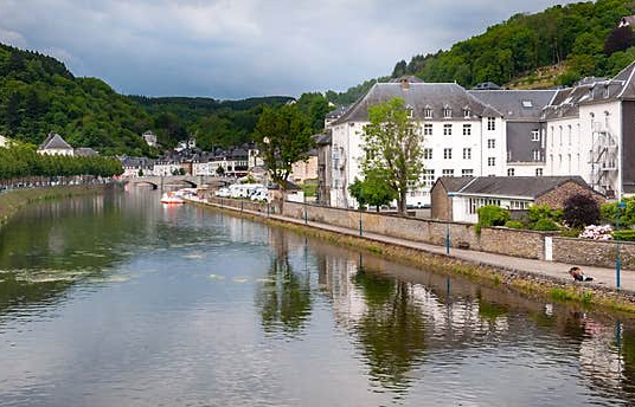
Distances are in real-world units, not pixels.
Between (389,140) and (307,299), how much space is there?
3323cm

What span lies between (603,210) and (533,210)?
184 inches

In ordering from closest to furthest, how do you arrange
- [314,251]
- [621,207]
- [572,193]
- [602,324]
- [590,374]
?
[590,374] → [602,324] → [621,207] → [572,193] → [314,251]

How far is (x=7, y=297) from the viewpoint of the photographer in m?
44.2

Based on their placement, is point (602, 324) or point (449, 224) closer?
point (602, 324)

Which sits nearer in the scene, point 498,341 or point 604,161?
point 498,341

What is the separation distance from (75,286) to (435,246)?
2488 cm

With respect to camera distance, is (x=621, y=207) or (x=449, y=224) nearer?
(x=621, y=207)

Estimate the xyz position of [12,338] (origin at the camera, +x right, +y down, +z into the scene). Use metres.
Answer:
(-11.86, 5.29, 34.09)

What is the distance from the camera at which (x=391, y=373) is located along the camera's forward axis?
98.3 ft

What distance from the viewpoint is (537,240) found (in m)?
51.4

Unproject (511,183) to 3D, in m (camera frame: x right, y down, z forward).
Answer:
(13.62, -1.38, 64.71)

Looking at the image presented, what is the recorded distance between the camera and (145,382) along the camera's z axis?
91.8 feet

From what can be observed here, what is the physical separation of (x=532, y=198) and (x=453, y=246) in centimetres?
591

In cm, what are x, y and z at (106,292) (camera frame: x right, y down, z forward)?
(-1111, 471, 4644)

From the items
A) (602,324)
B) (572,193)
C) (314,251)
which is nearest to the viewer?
(602,324)

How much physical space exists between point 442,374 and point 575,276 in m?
14.3

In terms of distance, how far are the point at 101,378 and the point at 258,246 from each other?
45.7 m

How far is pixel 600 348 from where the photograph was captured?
33.4 metres

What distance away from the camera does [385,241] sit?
65.8 meters

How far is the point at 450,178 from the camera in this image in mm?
75400

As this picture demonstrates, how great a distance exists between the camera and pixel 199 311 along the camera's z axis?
41.3m

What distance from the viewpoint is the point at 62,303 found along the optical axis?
42762 millimetres
